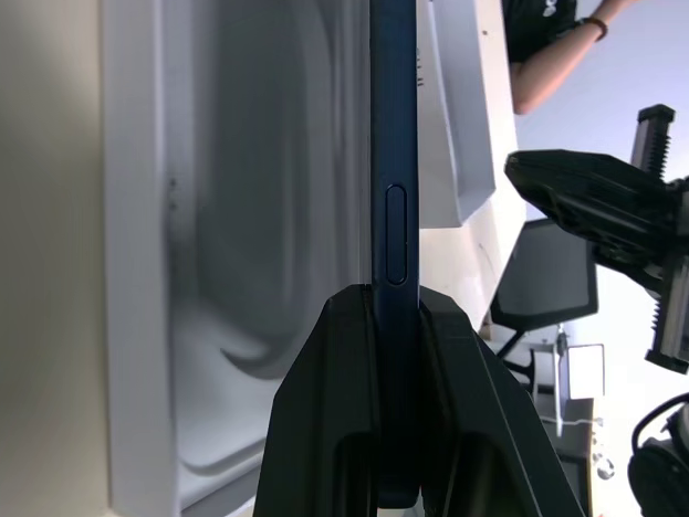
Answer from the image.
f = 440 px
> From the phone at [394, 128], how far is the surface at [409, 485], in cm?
6.2 cm
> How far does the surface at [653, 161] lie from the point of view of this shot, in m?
0.195 m
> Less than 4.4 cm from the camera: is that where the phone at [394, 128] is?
nope
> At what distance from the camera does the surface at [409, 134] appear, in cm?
8.1 cm
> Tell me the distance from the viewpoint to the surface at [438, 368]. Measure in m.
0.065 m
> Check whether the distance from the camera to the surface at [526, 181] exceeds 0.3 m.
nope
